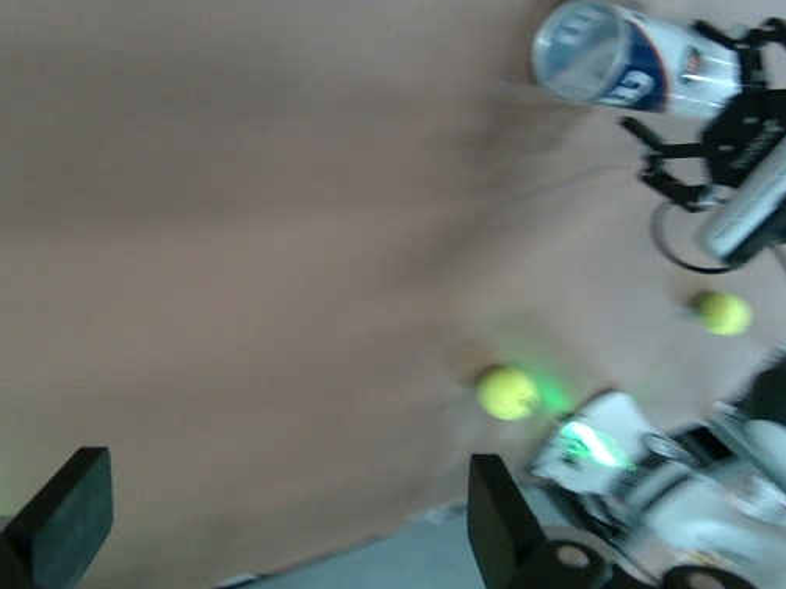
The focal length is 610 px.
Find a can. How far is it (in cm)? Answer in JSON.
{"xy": [600, 54], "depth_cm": 43.8}
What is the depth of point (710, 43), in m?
0.489
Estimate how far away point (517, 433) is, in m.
0.952
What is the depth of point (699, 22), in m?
0.511
